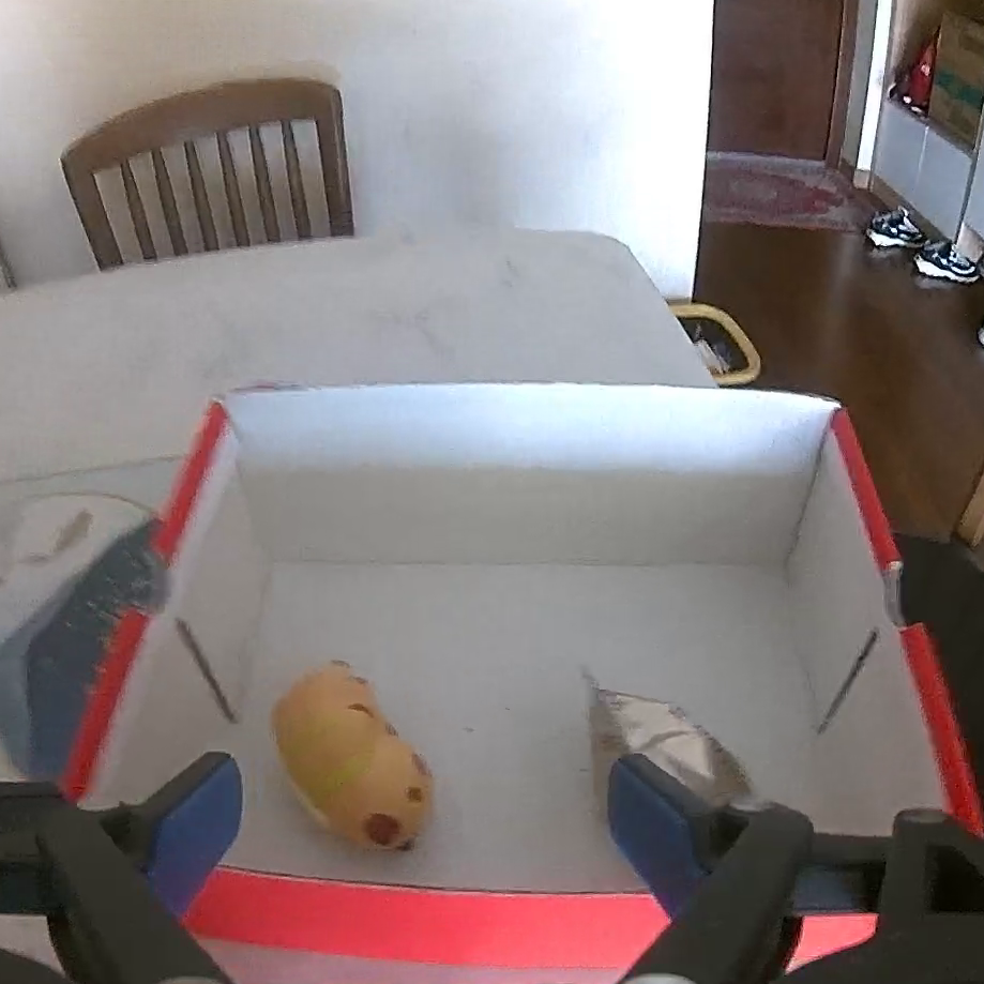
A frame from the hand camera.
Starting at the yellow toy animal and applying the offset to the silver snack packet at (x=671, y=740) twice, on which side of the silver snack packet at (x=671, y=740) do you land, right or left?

right

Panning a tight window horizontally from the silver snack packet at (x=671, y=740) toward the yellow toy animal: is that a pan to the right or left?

left

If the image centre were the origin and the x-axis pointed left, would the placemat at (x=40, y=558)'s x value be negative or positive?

positive

